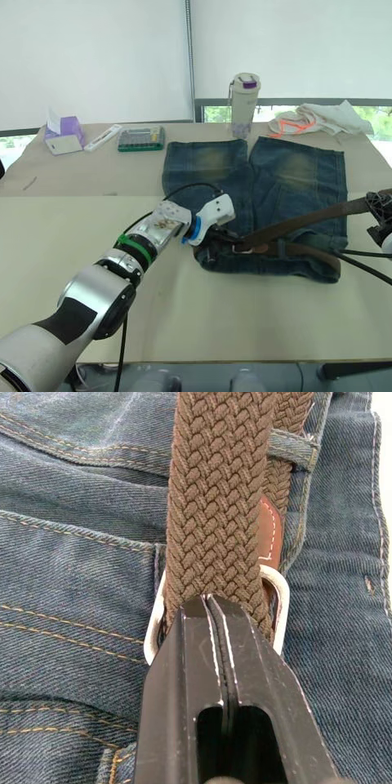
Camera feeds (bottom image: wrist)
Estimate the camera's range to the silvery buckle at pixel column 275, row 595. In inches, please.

3.9 inches

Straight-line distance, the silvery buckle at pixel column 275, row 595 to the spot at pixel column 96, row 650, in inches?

2.2 inches

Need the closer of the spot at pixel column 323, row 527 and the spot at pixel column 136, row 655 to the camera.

the spot at pixel column 136, row 655

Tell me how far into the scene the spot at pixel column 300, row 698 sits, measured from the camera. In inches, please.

2.5 inches

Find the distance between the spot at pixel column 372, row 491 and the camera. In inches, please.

5.9 inches

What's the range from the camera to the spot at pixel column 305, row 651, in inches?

4.3 inches

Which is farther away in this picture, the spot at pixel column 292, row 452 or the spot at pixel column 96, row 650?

the spot at pixel column 292, row 452

